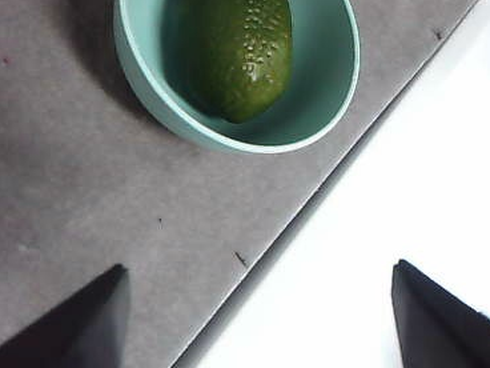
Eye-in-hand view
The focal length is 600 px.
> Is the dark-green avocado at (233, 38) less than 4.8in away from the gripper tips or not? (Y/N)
N
